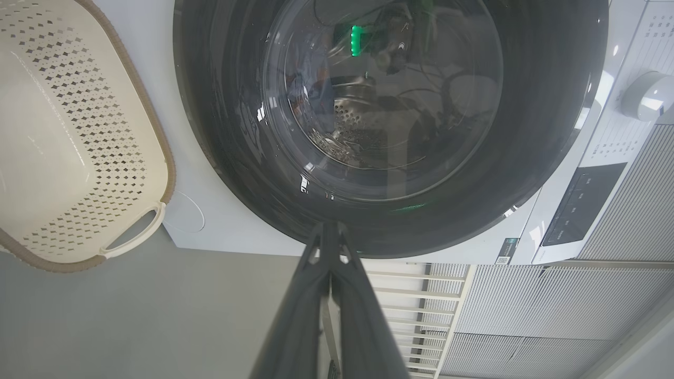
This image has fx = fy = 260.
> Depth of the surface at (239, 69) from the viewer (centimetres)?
30.4cm
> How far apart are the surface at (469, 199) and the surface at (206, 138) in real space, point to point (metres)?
0.364m
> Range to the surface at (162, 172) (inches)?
15.9in
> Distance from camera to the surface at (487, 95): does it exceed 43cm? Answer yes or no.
no
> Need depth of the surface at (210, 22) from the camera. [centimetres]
27.0cm
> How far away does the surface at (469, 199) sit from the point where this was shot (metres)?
0.349m
